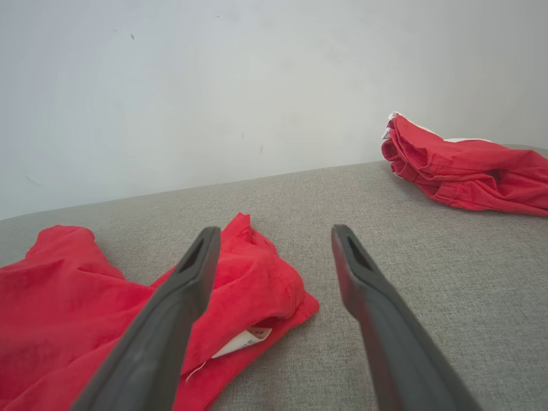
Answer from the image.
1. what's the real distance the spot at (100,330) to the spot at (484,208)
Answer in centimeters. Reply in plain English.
The Euclidean distance from the spot at (100,330) to the spot at (484,208) measures 31.3 cm.
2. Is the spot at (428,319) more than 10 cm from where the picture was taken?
Yes.
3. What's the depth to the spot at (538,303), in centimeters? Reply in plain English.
The camera is separated from the spot at (538,303) by 16.5 cm.
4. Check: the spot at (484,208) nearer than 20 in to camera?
Yes.
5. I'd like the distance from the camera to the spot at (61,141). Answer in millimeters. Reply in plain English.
The spot at (61,141) appears at a camera distance of 585 mm.
